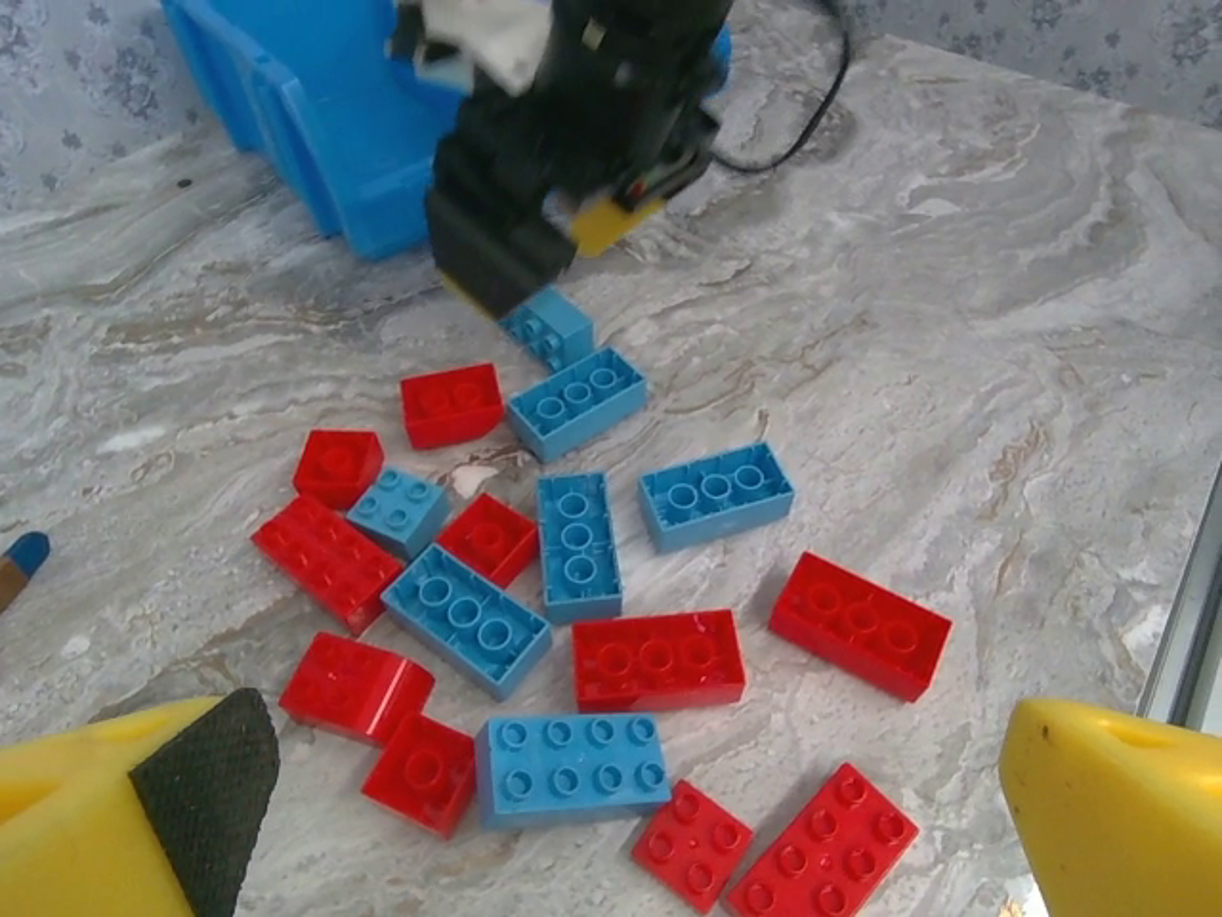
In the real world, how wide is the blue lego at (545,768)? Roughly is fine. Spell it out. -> Three centimetres.
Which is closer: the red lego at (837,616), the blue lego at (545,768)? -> The blue lego.
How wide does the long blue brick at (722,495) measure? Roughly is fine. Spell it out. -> Four centimetres.
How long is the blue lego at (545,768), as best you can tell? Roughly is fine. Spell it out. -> Six centimetres.
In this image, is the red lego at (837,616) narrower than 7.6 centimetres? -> Yes.
